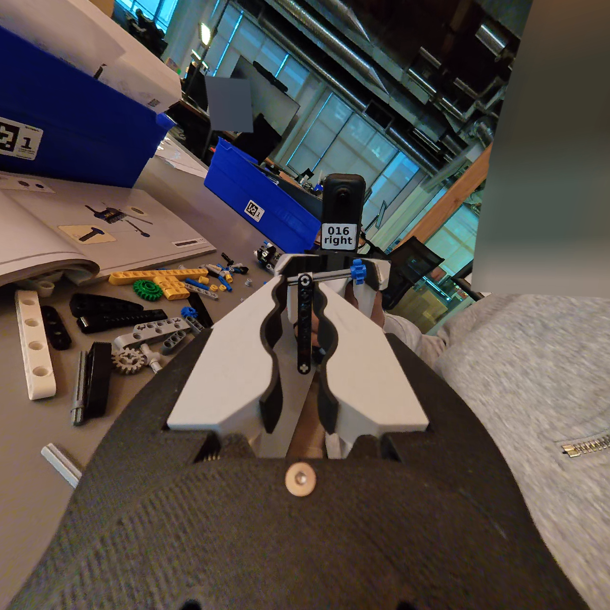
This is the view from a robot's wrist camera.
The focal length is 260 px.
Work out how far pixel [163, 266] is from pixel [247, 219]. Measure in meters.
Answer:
Going straight from pixel [163, 266] to pixel [247, 219] covers 0.353 meters.
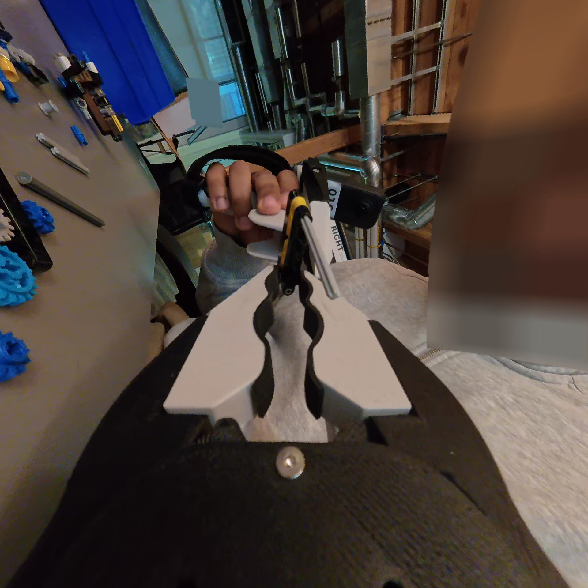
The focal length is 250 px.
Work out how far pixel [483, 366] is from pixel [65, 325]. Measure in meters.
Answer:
Going straight from pixel [483, 366] to pixel [65, 325] covers 0.303 meters.
